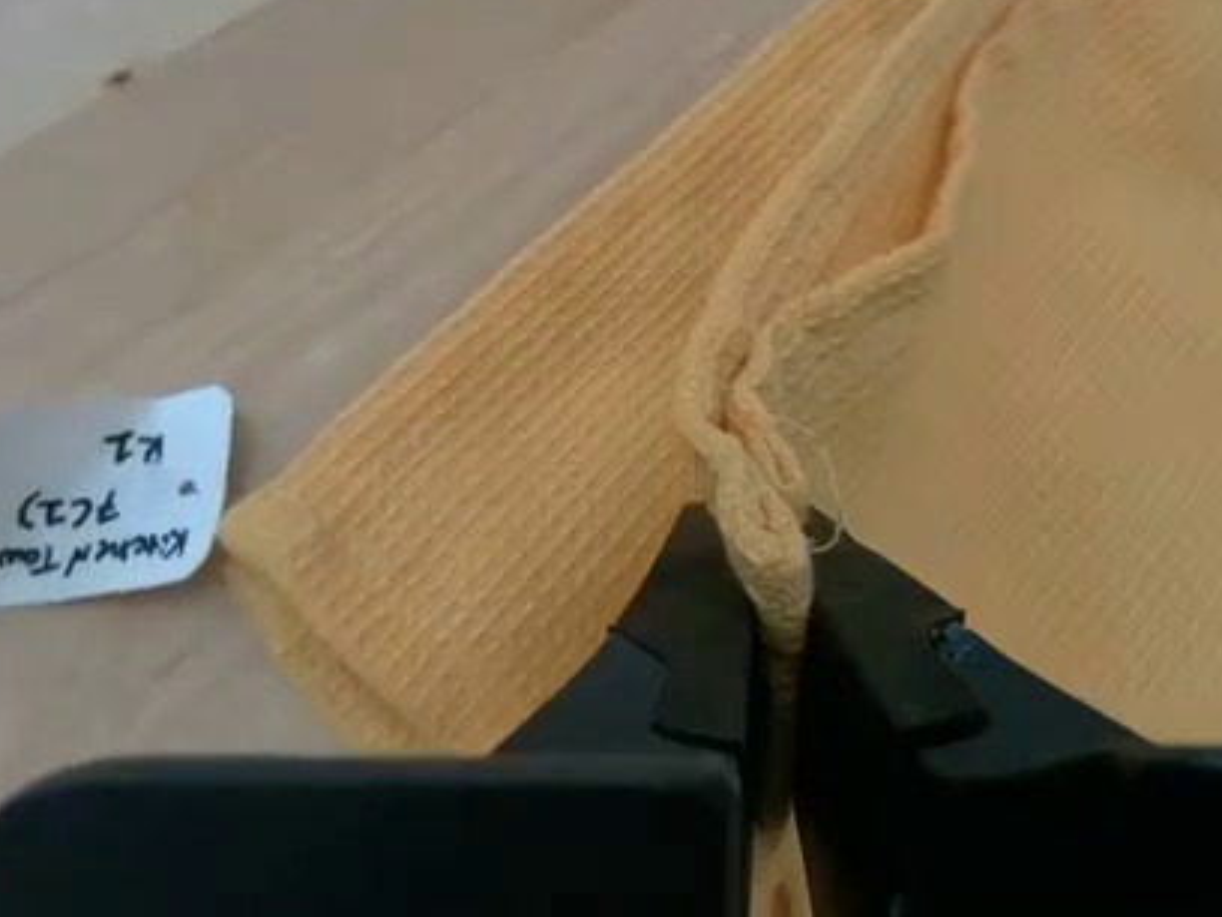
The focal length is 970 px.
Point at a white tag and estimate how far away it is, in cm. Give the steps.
Pixel: (82, 501)
Edges: (72, 401), (83, 601)
Size in the image = √((83 - 72)² + (601 - 401)²) = 200 px
Physical size ≈ 3.5 cm
Distance = focal length · physical size / size in the image = 970 · 3.5 / 200 = 17.0 cm
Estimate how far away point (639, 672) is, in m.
0.068
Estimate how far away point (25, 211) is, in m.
0.178
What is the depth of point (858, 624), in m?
0.074
